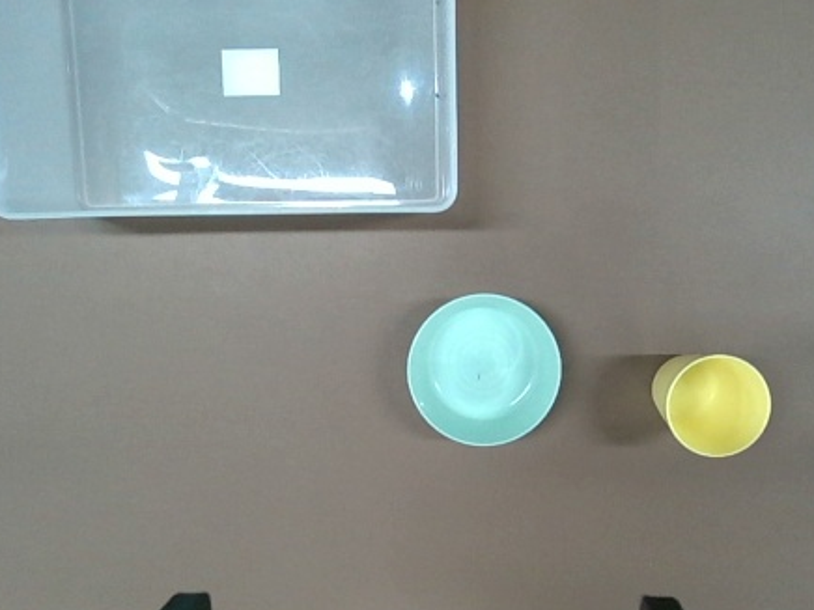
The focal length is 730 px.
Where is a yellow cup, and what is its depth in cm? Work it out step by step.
Pixel: (712, 400)
Edges: (711, 355), (711, 456)
Size in pixels = 456 − 355 = 101 px
Actual size ≈ 7.6 cm
Depth = focal length × actual size / size in pixels = 730 × 7.6 / 101 = 54.9 cm
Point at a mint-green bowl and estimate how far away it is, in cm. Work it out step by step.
Pixel: (484, 362)
Edges: (407, 369), (561, 369)
Size in pixels = 561 − 407 = 154 px
Actual size ≈ 12.3 cm
Depth = focal length × actual size / size in pixels = 730 × 12.3 / 154 = 58.3 cm
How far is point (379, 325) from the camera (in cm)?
60.0
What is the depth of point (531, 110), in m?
0.576
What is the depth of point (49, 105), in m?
0.555
